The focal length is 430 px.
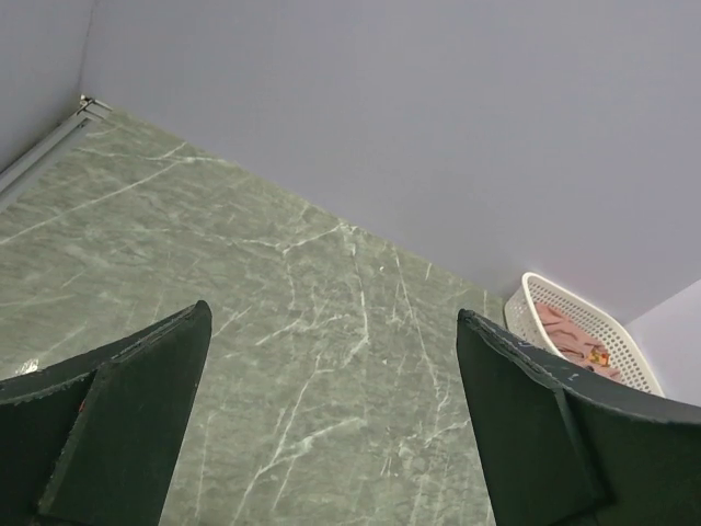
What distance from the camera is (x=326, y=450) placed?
0.48 metres

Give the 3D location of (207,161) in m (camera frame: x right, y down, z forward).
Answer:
(-0.234, -0.172, 0.707)

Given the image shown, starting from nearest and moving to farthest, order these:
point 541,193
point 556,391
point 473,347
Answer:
point 556,391 → point 473,347 → point 541,193

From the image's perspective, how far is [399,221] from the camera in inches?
32.28

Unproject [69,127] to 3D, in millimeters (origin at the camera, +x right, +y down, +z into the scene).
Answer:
(-398, -197, 604)

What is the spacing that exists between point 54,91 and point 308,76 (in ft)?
1.16

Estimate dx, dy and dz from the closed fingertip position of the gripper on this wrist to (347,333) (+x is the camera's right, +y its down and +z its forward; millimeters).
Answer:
(4, 80, 472)

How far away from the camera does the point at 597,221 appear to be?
0.81 m

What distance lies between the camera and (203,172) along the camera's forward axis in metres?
0.68

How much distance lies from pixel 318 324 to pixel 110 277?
26.6cm

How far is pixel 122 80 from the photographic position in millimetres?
657

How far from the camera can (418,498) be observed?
505 mm

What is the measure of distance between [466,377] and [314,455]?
15.09 inches

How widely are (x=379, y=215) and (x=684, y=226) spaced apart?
582 millimetres

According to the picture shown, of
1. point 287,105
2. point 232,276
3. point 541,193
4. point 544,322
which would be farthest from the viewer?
point 544,322

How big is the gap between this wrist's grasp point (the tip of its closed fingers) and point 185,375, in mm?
50

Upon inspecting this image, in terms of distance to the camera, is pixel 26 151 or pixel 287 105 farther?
pixel 287 105

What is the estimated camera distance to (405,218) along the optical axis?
2.669 ft

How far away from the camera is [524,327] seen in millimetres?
810

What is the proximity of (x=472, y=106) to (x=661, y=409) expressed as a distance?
67.4cm

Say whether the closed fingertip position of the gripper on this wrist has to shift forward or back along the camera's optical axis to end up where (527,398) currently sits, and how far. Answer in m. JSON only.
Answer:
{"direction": "back", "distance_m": 0.058}

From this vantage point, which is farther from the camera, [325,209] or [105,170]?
[325,209]

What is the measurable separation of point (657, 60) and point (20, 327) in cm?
86.4

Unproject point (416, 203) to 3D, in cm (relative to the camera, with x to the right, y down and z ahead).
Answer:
(12.5, -11.5, 79.0)

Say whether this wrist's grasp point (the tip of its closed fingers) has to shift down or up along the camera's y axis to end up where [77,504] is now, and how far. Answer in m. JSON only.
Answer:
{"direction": "down", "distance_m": 0.027}

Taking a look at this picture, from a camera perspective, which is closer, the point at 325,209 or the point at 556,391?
the point at 556,391

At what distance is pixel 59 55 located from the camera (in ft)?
1.83
